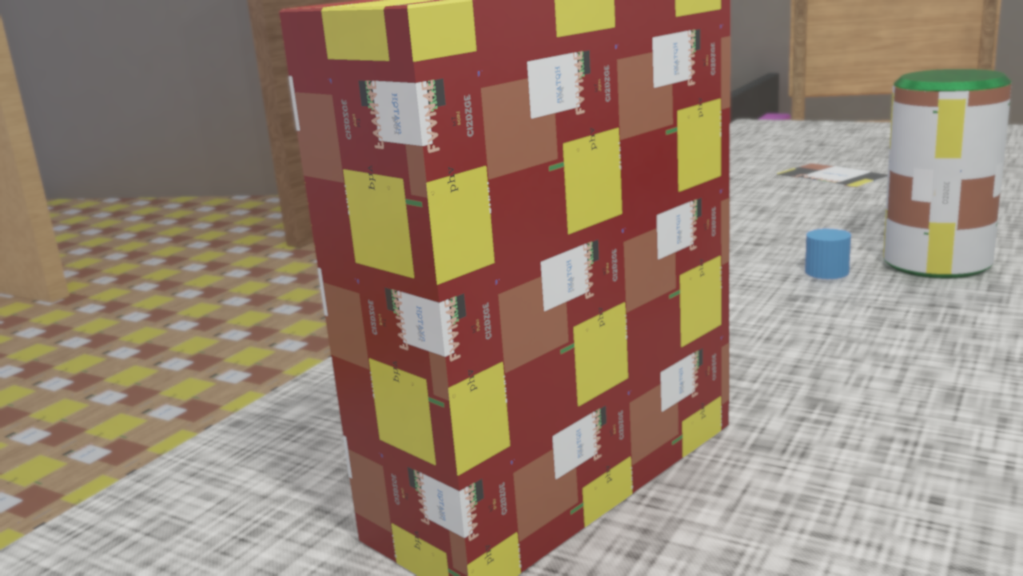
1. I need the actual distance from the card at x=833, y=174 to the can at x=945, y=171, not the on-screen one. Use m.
0.297
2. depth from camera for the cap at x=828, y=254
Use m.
0.602
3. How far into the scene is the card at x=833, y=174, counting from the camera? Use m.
0.860
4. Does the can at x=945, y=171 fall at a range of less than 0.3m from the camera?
No
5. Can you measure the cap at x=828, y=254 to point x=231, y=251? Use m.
2.827
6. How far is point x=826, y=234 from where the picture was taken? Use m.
0.611
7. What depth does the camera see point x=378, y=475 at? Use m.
0.345
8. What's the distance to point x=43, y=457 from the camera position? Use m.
1.884
